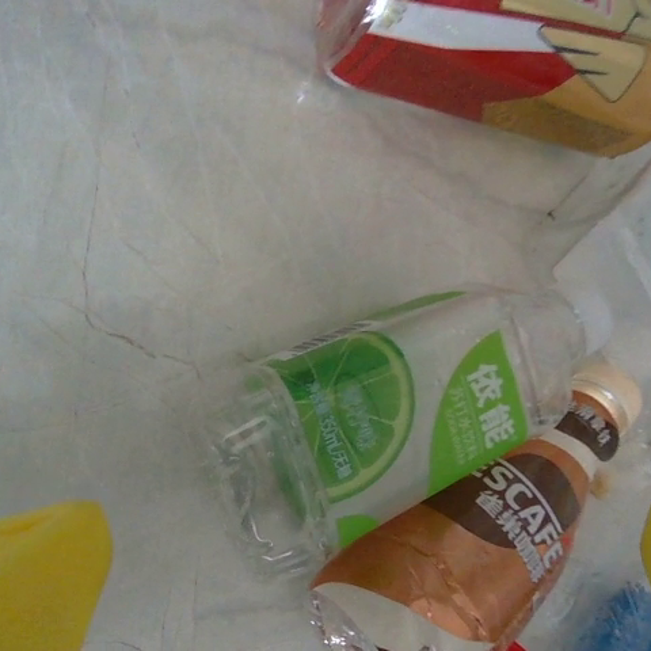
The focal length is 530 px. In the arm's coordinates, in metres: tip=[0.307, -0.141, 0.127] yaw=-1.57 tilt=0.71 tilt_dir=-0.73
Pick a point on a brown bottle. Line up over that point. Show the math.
Brown bottle: pixel (452, 577)
Where the gripper would land: (276, 474)
Error right in the picture ≈ 0.053 m
Error up in the picture ≈ -0.036 m
Picture right, in the arm's axes = (cos(yaw), sin(yaw)) = (cos(-1.57), sin(-1.57)) = (0.001, -1.000)
Picture up, in the arm's axes = (-sin(yaw), cos(yaw)) = (1.000, 0.001)
Move = error right * picture right + error up * picture up = 0.053 * (0.001, -1.000) + (-0.036) * (1.000, 0.001) = (-0.036, -0.053) m
Target = tip + move = (0.307, -0.141) + (-0.036, -0.053) = (0.271, -0.194) m
Distance to move = sqrt((-0.036)^2 + (-0.053)^2) = 0.064 m
Lined up before moving (within 0.02 m)? 0.064 >= 0.02, so no
